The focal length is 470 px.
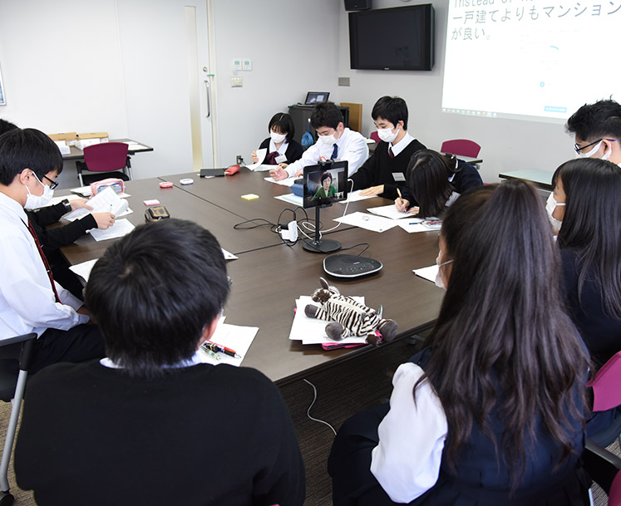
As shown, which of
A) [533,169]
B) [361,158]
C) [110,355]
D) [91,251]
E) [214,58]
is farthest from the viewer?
[214,58]

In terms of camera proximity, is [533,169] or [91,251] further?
[533,169]

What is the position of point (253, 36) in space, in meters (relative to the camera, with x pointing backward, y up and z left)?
(-5.74, 2.66, 0.71)

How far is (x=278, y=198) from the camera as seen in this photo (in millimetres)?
2961

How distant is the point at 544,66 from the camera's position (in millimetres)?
4055

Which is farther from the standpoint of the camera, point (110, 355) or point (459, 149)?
point (459, 149)

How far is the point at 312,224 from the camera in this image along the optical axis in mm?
2469

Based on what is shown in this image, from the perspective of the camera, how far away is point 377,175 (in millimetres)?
3480

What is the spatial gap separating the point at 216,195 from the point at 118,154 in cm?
182

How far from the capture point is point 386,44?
5473 millimetres

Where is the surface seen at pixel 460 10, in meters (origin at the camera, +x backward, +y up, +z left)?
(-4.64, 2.41, -1.49)

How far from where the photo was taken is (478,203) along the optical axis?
938mm

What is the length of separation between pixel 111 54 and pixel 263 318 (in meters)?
4.53

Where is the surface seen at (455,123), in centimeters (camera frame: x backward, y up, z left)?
(-500, 139, -156)

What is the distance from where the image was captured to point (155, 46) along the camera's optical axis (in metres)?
5.12

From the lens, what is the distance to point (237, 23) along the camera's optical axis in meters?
5.56

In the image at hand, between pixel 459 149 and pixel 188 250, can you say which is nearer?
pixel 188 250

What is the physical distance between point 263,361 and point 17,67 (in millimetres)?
4662

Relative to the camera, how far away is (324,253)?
206 centimetres

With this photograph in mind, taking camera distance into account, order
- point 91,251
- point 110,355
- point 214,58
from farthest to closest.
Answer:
point 214,58
point 91,251
point 110,355

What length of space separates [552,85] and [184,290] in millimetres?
4286

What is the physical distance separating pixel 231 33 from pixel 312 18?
1.22m

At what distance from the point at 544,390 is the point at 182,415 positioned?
2.17ft
